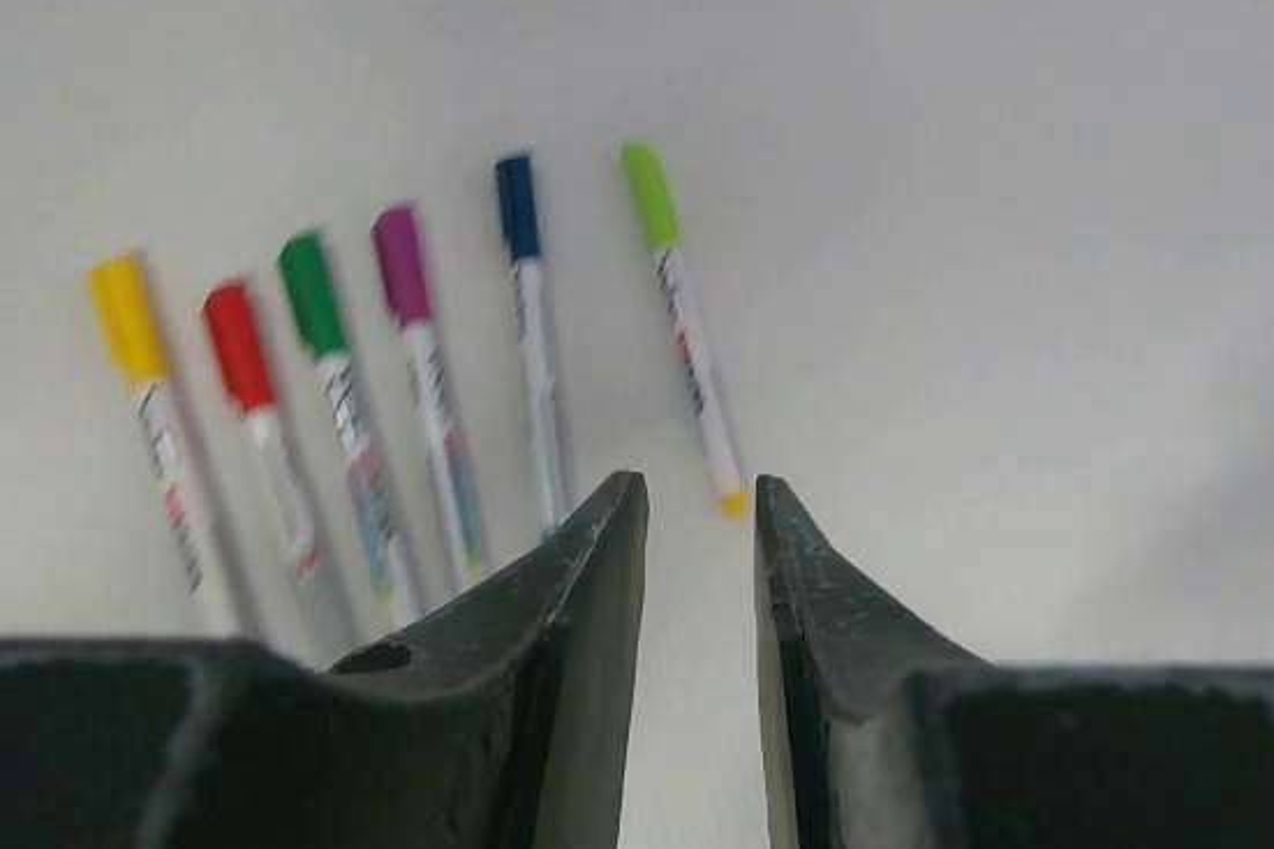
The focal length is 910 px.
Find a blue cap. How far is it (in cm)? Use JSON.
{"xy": [512, 174], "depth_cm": 31.6}
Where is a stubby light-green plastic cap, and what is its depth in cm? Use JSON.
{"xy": [639, 160], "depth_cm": 33.6}
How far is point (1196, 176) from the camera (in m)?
0.440
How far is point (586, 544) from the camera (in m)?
0.109
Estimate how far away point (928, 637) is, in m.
0.084
